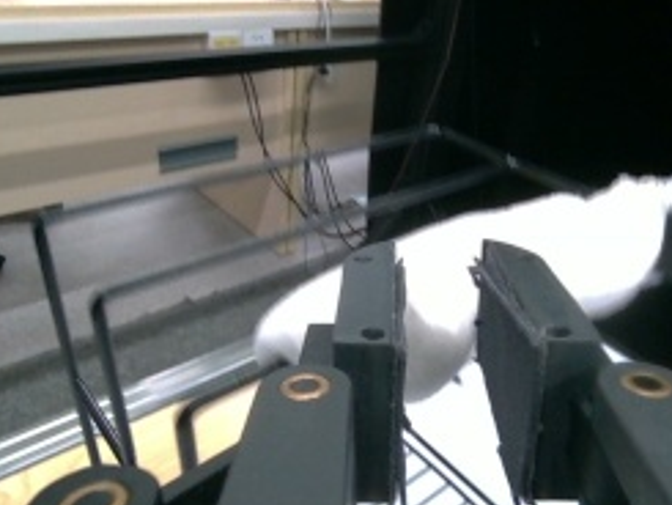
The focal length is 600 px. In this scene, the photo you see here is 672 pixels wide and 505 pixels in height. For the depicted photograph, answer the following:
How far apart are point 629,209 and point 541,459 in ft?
0.413

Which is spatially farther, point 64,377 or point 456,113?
point 456,113

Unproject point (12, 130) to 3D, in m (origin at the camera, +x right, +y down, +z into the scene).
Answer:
(-0.649, -0.246, 1.244)

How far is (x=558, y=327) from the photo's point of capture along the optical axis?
0.247 ft

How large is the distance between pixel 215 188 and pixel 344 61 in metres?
0.931

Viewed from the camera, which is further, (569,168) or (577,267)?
(569,168)

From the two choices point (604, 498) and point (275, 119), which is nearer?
point (604, 498)

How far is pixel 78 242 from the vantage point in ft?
5.947

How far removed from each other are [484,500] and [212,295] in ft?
4.352

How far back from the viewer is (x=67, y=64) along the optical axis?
922 mm

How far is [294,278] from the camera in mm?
1767

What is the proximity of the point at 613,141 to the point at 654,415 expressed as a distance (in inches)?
54.79

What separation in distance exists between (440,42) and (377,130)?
261 millimetres

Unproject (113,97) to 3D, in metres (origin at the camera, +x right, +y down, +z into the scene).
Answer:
(-0.481, -0.338, 1.334)

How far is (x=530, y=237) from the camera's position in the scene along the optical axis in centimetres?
17.1

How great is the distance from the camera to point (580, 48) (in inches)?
51.17

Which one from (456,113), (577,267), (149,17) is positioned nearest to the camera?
(577,267)

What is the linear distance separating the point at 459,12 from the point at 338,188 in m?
0.780

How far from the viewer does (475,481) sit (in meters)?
0.439

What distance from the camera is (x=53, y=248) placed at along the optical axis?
1.771 m

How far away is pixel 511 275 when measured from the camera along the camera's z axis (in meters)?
0.091

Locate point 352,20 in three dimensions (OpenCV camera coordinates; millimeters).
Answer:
(47, -613, 1578)

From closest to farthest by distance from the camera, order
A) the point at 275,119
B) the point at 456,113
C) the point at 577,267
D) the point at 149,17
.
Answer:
the point at 577,267, the point at 149,17, the point at 456,113, the point at 275,119
